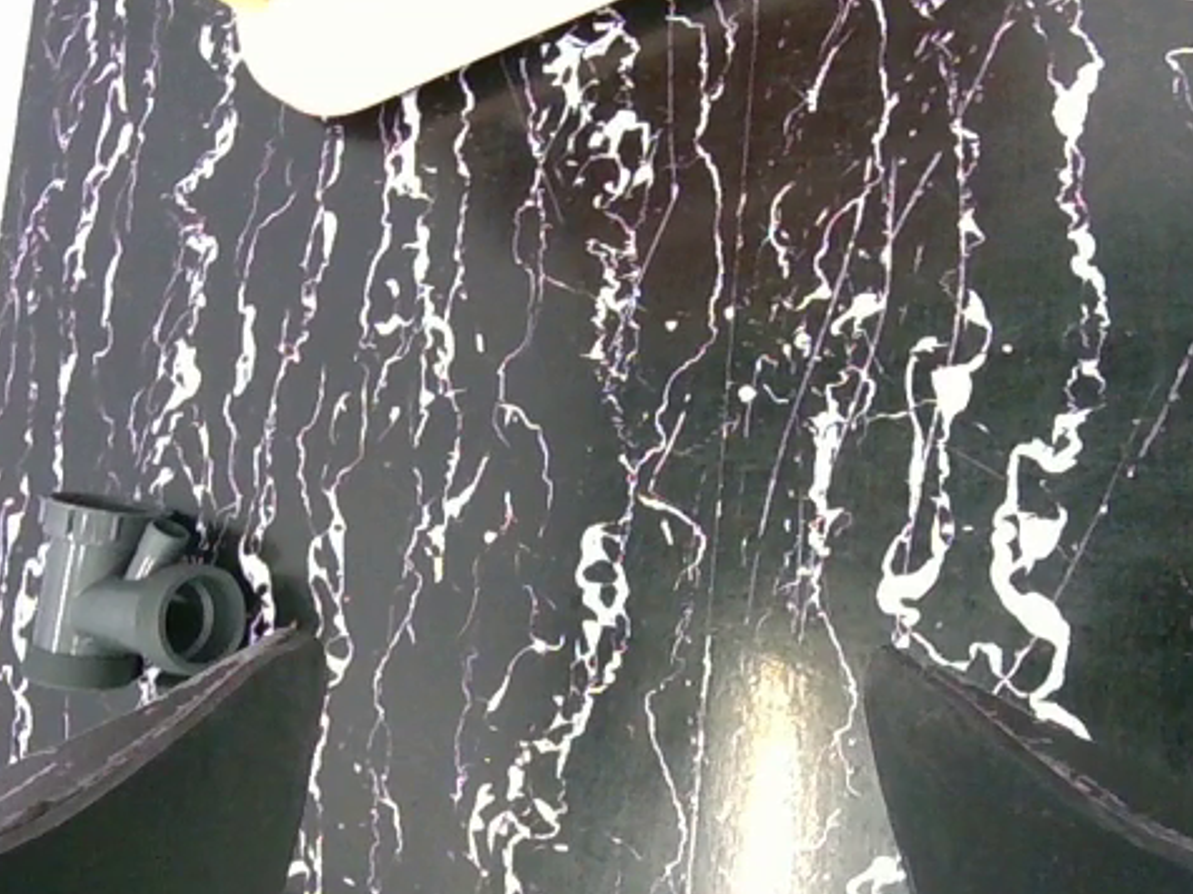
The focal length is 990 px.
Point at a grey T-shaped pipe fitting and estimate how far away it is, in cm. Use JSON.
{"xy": [124, 608], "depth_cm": 50.2}
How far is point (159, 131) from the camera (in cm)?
63.0
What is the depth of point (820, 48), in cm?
40.1
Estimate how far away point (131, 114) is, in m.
0.649
